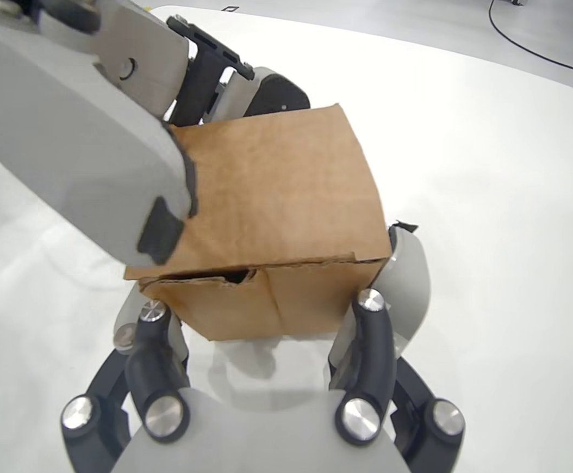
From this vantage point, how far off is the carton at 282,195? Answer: The carton at 282,195 sits about 9.0cm away.
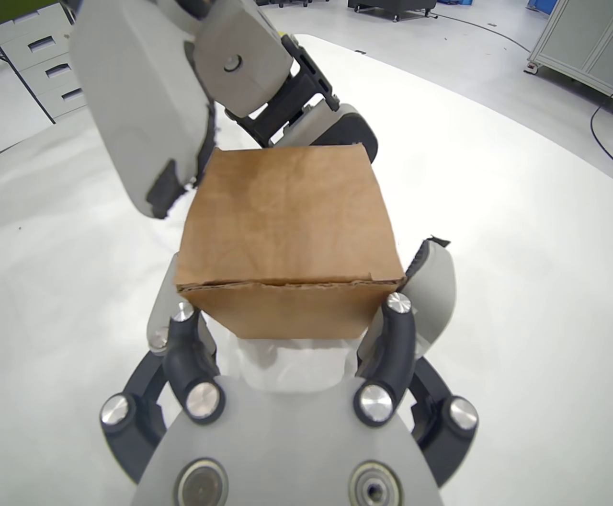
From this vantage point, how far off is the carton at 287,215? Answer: The carton at 287,215 sits about 9.0cm away.
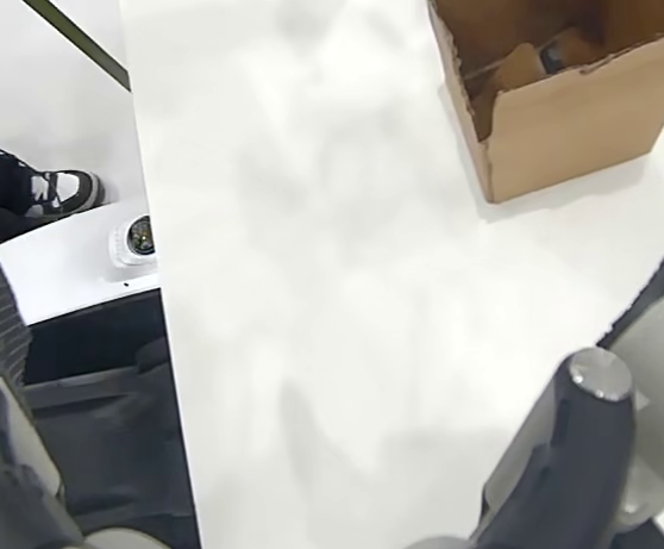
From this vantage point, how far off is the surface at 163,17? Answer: The surface at 163,17 sits about 40.1cm away.
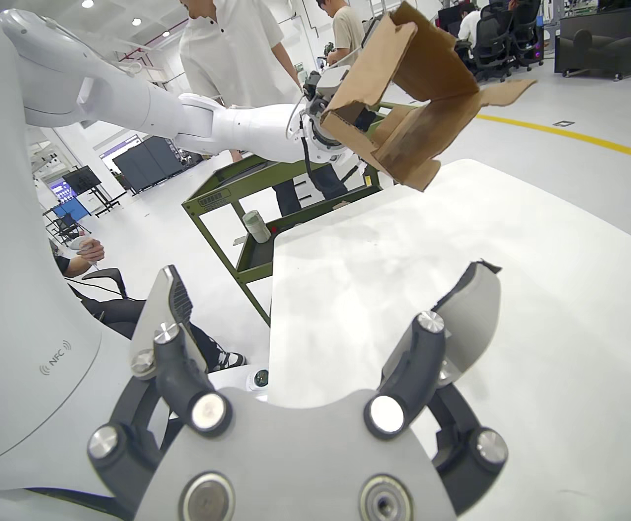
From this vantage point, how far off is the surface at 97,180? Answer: The surface at 97,180 sits about 439.2cm away.
